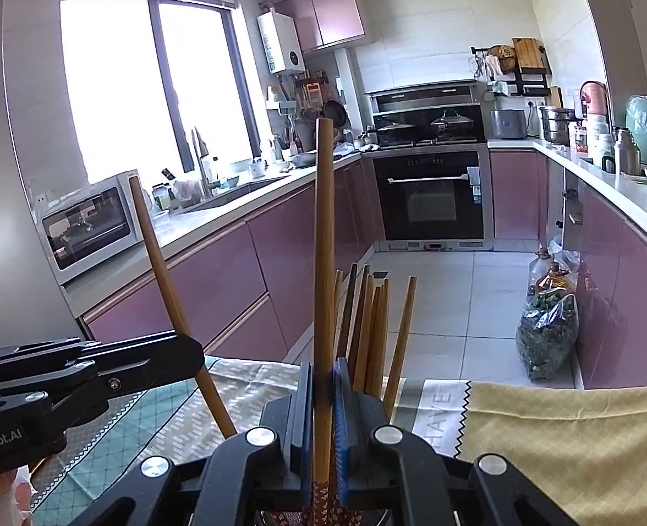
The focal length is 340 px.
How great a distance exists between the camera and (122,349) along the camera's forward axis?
103 millimetres

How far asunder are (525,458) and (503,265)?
2.053 metres

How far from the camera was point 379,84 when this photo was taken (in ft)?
8.322

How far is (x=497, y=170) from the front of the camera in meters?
1.970

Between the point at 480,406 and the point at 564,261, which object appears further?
the point at 564,261

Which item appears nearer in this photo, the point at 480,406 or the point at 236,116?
the point at 480,406

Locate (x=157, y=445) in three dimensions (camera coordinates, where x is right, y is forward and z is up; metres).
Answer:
(-0.201, 0.328, -0.216)

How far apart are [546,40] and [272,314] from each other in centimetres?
270.1

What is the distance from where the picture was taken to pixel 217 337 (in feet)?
3.571

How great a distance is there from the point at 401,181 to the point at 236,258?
4.833 ft

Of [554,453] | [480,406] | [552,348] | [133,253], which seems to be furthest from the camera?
[552,348]

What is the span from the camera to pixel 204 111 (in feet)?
6.390

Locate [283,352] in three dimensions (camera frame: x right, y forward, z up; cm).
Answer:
(-17.8, 144.1, -39.1)

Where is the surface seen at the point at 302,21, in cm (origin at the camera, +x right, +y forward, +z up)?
(-16.5, 227.9, 201.0)

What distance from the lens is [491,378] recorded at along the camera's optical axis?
1.187 meters

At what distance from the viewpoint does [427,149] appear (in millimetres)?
2119

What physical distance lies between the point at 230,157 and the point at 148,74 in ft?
2.811

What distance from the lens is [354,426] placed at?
81 mm

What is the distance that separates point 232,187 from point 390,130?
126.8cm

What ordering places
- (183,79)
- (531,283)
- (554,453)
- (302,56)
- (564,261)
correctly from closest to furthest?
1. (554,453)
2. (564,261)
3. (531,283)
4. (183,79)
5. (302,56)

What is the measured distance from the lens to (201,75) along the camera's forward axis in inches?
74.49

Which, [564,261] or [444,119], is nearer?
[564,261]

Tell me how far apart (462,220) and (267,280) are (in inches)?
60.51
